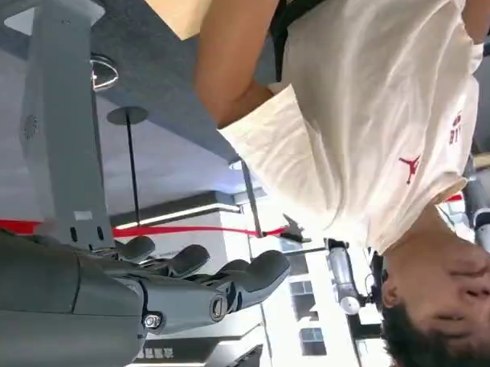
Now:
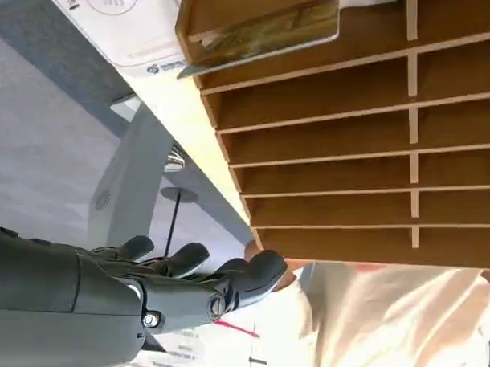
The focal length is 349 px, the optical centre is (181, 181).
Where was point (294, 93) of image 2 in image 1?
out of view
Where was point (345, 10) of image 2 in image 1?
out of view
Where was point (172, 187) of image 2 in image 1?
[117, 109]
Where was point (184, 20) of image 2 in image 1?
out of view
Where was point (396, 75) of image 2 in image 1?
out of view
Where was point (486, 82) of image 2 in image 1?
out of view
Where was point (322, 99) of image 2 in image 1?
out of view
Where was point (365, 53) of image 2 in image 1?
out of view
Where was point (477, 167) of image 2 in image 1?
out of view
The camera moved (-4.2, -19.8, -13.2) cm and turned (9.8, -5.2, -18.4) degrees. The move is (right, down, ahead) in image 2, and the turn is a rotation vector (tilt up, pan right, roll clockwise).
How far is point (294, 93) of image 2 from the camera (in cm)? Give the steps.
Same point in image 1: out of view, so can't triangulate
Depth ≈ 18.7 cm
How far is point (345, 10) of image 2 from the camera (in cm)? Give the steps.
Same point in image 1: out of view, so can't triangulate
Depth ≈ 16.6 cm
